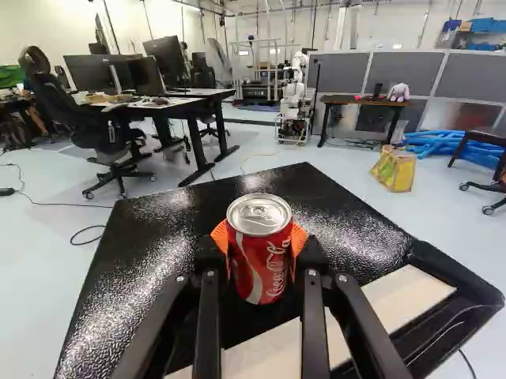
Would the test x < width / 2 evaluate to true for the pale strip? No
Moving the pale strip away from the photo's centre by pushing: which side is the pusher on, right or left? Left
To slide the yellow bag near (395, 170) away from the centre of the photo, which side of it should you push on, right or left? Left
